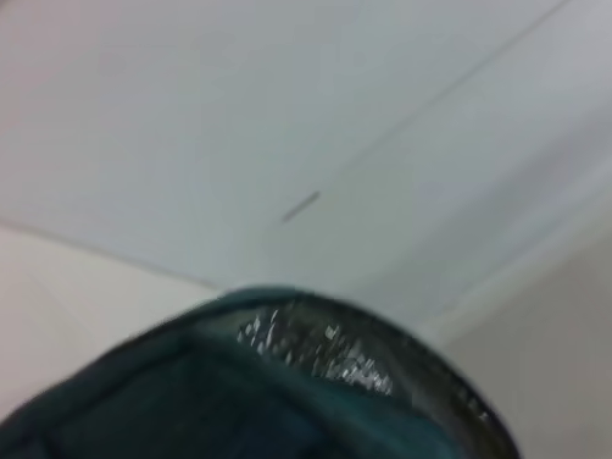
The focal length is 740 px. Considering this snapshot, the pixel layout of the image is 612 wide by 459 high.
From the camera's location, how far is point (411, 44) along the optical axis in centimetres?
57.2

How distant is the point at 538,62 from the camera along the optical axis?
2.352 feet

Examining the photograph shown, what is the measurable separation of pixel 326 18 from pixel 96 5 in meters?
0.161

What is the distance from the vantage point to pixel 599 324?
162.2 centimetres

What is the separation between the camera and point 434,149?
2.471 ft

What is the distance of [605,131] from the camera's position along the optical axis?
3.305 feet

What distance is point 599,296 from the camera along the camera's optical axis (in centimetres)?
163.4

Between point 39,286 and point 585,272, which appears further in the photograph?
point 585,272

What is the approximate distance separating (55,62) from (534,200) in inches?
33.21

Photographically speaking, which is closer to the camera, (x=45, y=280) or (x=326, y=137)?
(x=45, y=280)

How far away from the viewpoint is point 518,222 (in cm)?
114.9

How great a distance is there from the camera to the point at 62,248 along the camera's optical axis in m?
0.550

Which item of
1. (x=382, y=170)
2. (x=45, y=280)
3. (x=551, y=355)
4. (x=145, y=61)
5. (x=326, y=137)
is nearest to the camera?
(x=145, y=61)

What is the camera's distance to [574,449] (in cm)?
158.3

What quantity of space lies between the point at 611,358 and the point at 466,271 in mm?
588

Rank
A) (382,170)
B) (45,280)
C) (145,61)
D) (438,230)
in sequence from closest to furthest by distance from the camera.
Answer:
1. (145,61)
2. (45,280)
3. (382,170)
4. (438,230)

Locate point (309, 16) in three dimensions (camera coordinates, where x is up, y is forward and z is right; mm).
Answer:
(137, 481, 2)

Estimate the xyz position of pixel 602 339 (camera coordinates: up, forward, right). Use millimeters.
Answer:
(-242, 1613, 649)

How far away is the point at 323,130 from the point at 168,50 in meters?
0.192

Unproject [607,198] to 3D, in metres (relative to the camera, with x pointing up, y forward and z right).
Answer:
(0.056, 1.340, 0.546)

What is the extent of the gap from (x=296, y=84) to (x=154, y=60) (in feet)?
0.411

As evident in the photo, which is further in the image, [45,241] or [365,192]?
[365,192]

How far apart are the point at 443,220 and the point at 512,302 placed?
792mm
